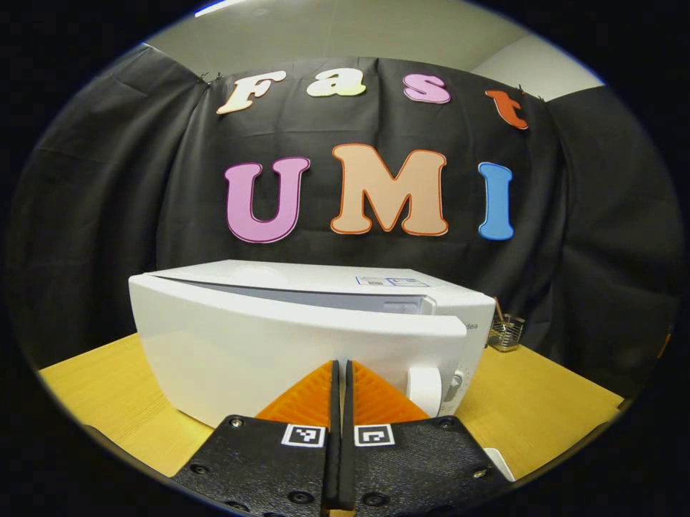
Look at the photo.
The camera's distance to the nearly closed microwave door at (286, 345) comes out to 5.4 inches.
From point (145, 228) to the nearly closed microwave door at (286, 345) it is 34.0 inches.
The distance separating point (366, 218) and point (494, 116) is roughly 29.5 inches.
For point (212, 294) versus point (494, 116), closer to the camera is point (212, 294).
The distance of point (183, 388) from point (536, 280) is about 39.6 inches.
From the look of it, point (366, 218) is 24.5 inches from the camera.
The range from the camera to point (183, 388) is 5.8 inches.
